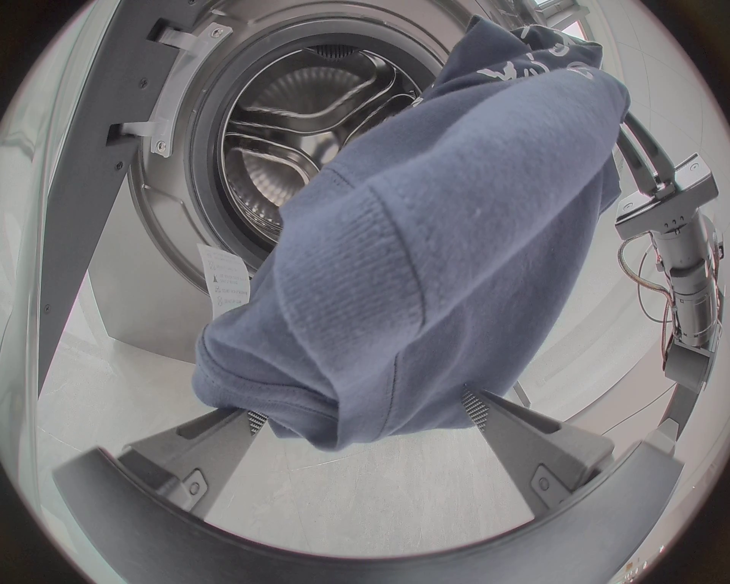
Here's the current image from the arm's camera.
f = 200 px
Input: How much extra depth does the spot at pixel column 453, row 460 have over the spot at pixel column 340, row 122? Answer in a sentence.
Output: How much farther the spot at pixel column 453, row 460 is than the spot at pixel column 340, row 122 from the camera: 25.5 centimetres.
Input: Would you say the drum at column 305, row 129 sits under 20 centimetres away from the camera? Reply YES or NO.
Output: NO
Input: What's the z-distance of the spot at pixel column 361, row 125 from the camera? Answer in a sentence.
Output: The distance from the camera to the spot at pixel column 361, row 125 is 35.4 centimetres.
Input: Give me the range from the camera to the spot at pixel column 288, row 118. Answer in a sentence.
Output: Along the camera's viewing axis, the spot at pixel column 288, row 118 is 31.1 centimetres out.
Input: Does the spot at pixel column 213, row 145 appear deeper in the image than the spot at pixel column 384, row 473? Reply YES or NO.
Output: NO
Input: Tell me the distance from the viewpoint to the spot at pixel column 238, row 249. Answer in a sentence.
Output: Relative to the camera, the spot at pixel column 238, row 249 sits at a depth of 20.9 centimetres.
